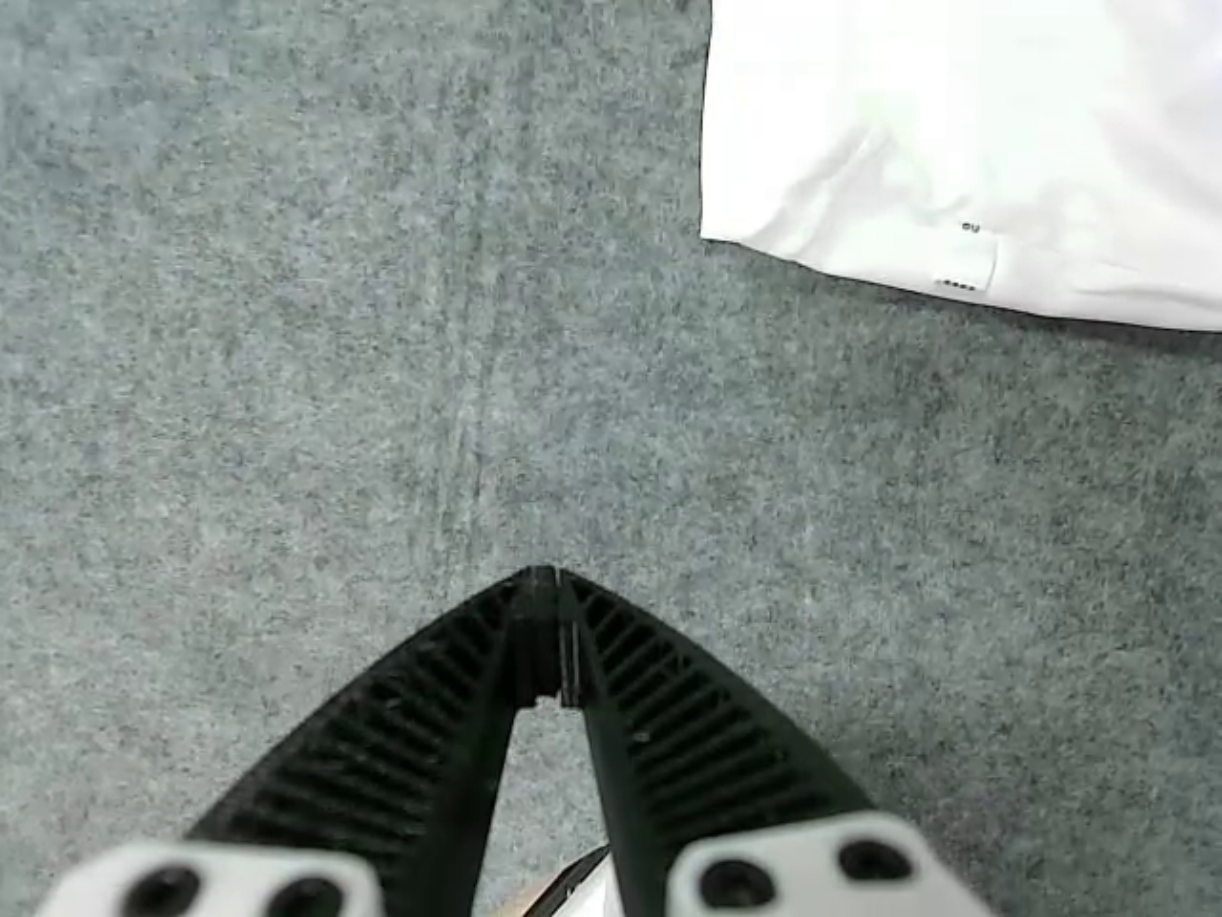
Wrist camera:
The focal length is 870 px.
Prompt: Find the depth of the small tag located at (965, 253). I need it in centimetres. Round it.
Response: 22 cm

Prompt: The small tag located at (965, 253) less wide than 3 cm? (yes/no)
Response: yes

